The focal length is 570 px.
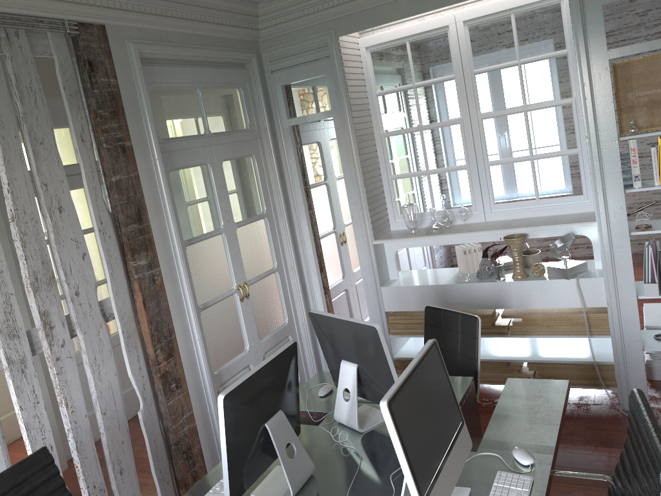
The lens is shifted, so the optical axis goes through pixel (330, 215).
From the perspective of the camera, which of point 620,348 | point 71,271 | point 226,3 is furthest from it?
point 226,3

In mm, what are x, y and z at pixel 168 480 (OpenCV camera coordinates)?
(-889, 1446, 3131)

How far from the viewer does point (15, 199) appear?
2530 mm

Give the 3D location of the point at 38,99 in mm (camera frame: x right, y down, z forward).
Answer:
(-1367, -544, 2675)

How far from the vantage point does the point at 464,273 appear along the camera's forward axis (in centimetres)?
411

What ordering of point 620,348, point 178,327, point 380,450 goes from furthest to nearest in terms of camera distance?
point 620,348, point 178,327, point 380,450

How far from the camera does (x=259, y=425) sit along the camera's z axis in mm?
2048

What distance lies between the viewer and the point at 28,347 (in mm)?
2515

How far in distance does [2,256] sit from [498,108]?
3076 millimetres

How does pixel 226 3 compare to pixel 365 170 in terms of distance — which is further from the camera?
pixel 365 170

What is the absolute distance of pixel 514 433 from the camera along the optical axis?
222 cm

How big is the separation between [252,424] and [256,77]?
2777 mm

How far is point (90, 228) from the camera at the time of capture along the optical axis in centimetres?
465

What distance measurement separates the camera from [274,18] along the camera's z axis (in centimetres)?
407

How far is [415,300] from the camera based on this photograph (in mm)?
4087

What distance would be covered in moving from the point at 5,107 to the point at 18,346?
1049 millimetres

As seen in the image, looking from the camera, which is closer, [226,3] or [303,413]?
[303,413]

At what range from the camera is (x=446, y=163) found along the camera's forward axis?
415 cm

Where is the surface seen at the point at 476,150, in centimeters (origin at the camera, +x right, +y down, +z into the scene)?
(102, -46, 400)

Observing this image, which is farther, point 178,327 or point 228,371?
point 228,371

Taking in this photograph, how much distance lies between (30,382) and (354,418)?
1424 mm

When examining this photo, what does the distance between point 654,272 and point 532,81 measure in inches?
56.3

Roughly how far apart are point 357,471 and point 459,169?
2468 millimetres
